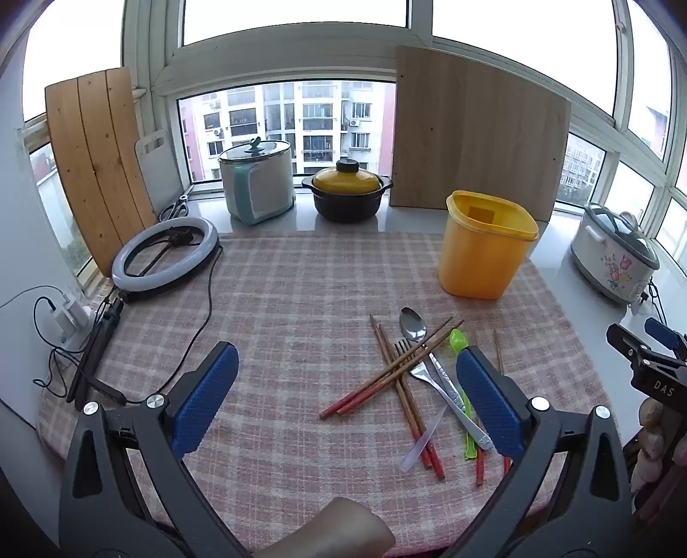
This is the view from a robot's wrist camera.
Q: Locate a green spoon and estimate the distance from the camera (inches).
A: (x=459, y=341), 12.4 inches
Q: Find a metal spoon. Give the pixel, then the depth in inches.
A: (x=413, y=324), 13.8 inches
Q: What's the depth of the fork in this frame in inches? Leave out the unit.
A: 11.8
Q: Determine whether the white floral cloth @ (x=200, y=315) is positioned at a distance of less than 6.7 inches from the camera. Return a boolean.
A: White floral cloth not visible
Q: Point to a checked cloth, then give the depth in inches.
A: (x=300, y=300), 15.5 inches
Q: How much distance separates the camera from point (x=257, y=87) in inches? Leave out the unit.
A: 22.0
